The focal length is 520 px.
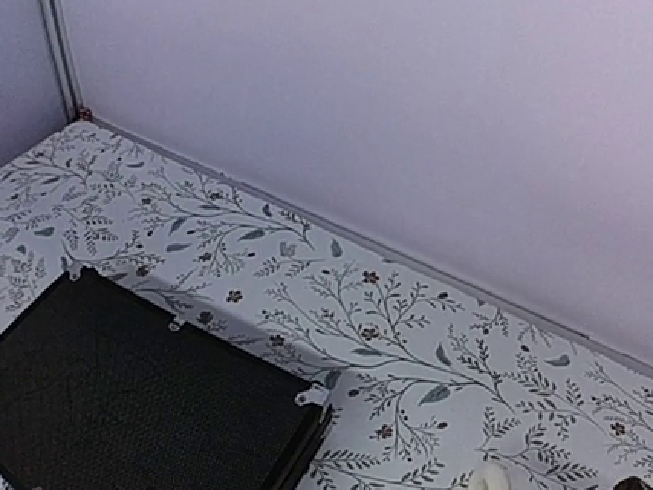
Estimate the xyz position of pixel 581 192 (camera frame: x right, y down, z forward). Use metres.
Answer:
(0.226, -0.048, 0.423)

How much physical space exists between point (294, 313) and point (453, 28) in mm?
310

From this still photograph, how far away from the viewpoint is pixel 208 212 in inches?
25.12

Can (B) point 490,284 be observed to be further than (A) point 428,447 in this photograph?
Yes

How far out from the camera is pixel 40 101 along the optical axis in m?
0.807

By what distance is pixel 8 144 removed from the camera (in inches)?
30.89

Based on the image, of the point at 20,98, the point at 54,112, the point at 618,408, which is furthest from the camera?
the point at 54,112

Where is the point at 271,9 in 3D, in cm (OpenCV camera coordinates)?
(-6.1, -24.4, 50.6)

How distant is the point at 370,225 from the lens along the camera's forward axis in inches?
23.69

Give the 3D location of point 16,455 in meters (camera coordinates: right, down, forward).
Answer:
(-0.246, 0.160, 0.336)

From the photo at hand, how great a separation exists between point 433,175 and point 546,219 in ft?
0.398

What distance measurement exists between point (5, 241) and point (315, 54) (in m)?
0.464

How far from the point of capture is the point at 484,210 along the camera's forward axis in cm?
49.8

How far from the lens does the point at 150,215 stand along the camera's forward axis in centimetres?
63.5

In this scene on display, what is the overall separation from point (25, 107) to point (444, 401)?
0.808 meters

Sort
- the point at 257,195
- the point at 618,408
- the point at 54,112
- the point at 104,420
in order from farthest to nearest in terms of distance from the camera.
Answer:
the point at 54,112 > the point at 257,195 > the point at 618,408 > the point at 104,420

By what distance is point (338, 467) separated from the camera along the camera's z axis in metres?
0.403

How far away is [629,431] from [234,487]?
35.6 centimetres

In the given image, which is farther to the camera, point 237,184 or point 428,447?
point 237,184

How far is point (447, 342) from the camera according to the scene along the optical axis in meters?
0.495

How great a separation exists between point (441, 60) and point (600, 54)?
14.1 cm

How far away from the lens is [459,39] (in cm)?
41.0

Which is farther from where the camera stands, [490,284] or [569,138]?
[490,284]
